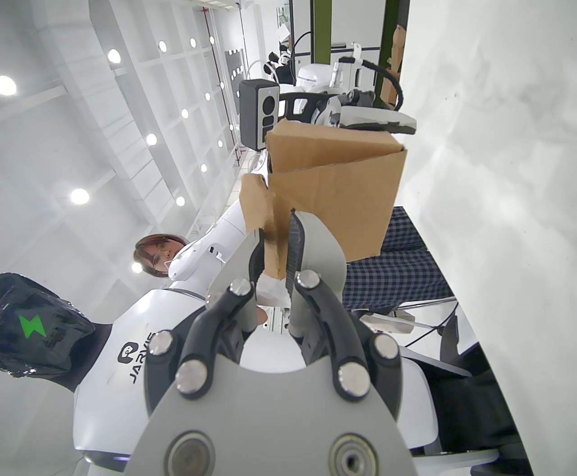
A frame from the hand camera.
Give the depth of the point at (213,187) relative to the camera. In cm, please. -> The depth is 628.3 cm.
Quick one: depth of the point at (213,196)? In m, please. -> 6.222 m from the camera.
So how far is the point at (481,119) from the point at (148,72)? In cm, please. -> Somewhere around 581.7 cm.
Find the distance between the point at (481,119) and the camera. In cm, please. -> I'd say 25.2 cm.
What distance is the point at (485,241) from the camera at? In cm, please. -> 26.4 cm from the camera.
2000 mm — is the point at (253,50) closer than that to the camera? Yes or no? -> no
